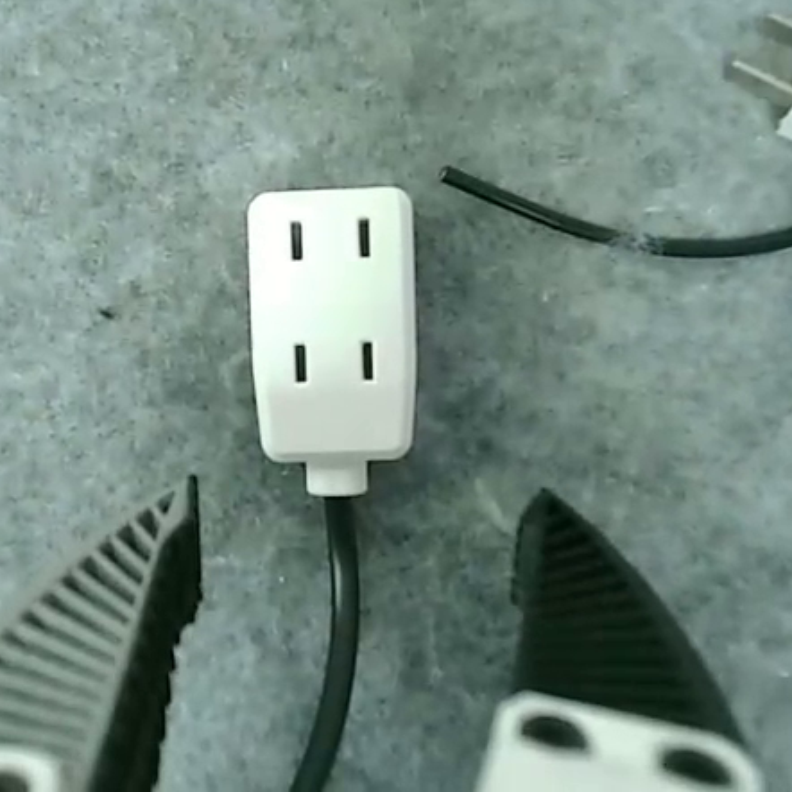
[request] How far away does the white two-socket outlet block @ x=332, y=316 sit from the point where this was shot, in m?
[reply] about 0.144 metres
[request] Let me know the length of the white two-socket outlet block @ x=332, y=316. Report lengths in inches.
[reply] about 2.2 inches
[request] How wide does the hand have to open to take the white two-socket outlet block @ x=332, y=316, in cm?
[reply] about 2.9 centimetres
